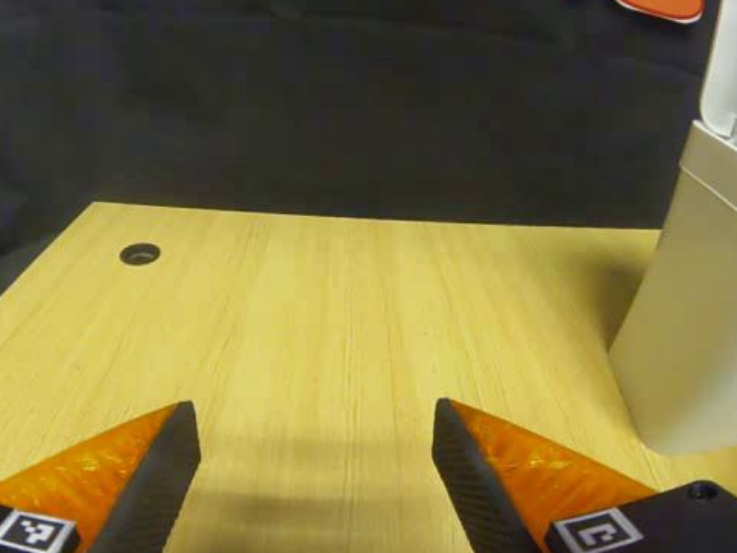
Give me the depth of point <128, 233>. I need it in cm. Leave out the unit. 54.7
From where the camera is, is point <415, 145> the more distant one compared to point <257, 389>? yes
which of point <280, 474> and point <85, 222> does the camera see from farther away point <85, 222>
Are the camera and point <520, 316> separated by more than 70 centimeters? no
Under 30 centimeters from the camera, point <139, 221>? no
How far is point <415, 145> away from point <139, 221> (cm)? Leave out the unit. 36.1
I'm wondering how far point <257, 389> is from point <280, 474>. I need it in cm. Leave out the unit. 9.2
